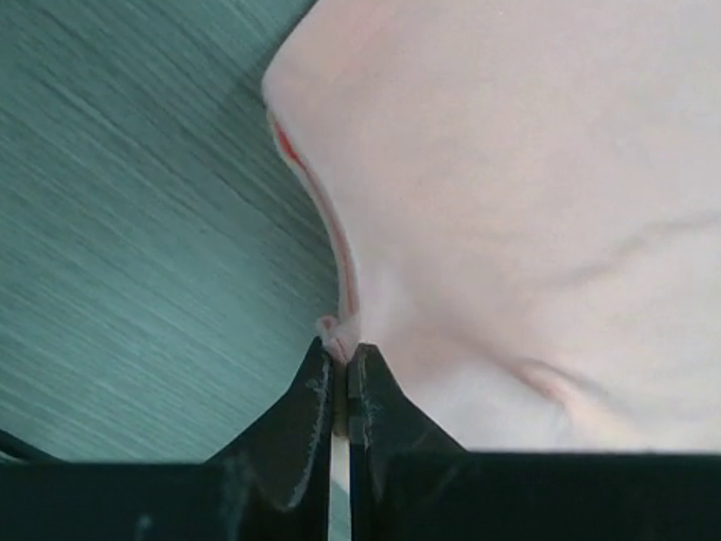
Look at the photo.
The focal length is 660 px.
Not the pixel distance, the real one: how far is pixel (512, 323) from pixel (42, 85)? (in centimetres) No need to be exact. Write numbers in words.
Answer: Twenty-two centimetres
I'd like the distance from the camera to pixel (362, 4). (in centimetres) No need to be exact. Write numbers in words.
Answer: Twenty-four centimetres
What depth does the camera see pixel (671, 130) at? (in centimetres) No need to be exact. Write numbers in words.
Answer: Thirty centimetres
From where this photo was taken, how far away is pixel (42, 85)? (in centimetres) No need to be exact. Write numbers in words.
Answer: Twenty-two centimetres
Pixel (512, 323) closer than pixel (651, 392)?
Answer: Yes
